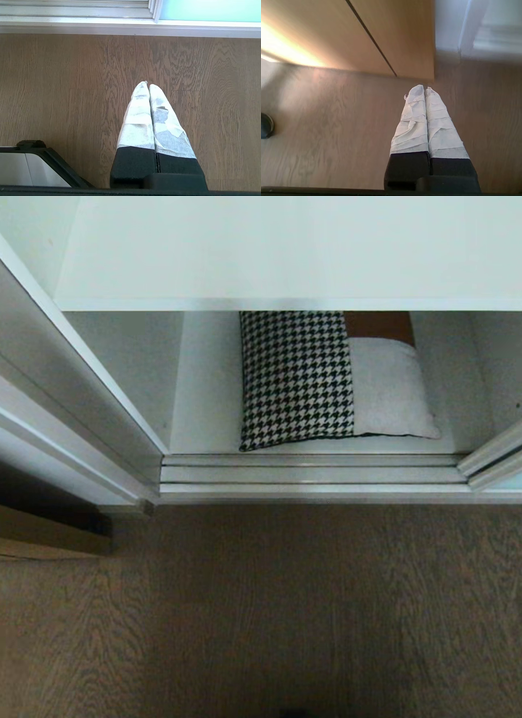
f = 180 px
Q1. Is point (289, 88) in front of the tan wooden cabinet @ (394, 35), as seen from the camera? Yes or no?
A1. no

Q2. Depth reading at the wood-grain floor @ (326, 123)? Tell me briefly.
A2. It's roughly 78.3 centimeters from the lens.

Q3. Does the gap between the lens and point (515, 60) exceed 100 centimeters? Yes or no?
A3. no

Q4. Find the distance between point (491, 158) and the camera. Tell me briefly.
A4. The depth is 59.2 centimeters.

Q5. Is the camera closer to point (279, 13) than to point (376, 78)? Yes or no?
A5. yes

